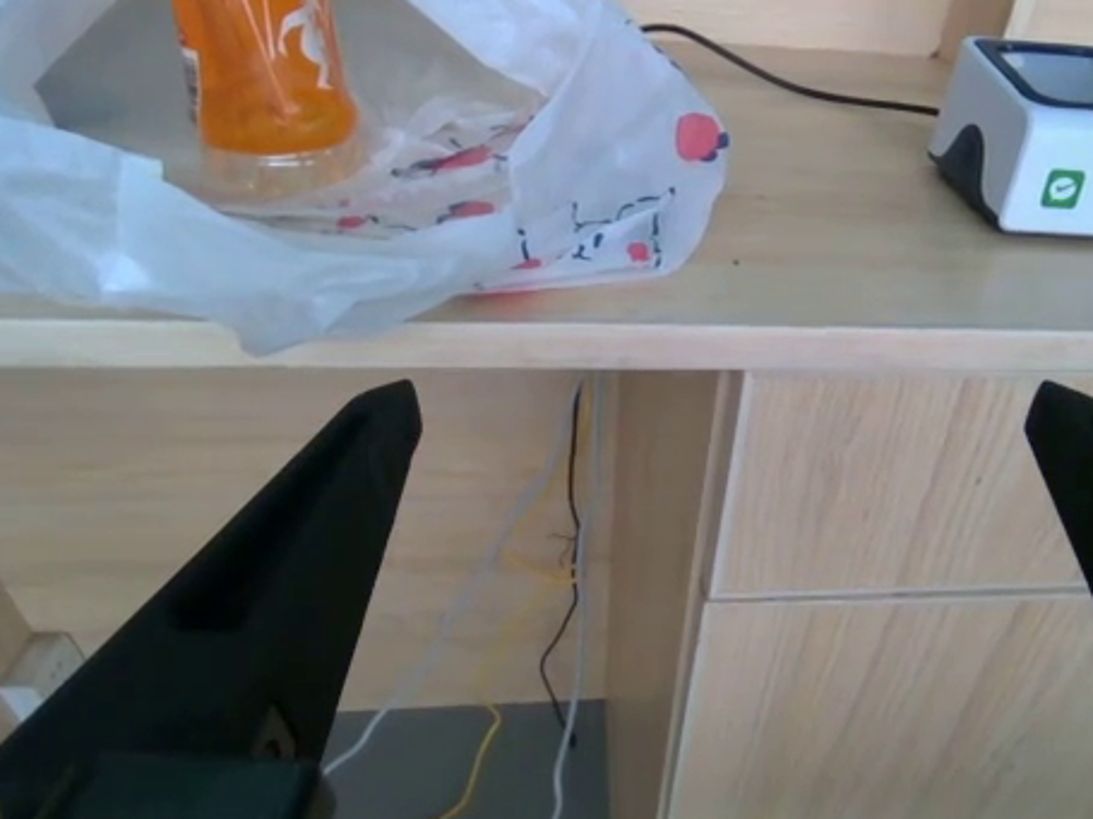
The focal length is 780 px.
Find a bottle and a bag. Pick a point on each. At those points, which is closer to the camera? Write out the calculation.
Bottle: pixel (275, 109), depth ≈ 32.9 cm
Bag: pixel (541, 181), depth ≈ 27.4 cm
Comparison: 27.4 < 32.9
Closer to the camera: bag
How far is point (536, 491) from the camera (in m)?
0.877
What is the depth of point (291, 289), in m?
0.193
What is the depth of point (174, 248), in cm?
18.8
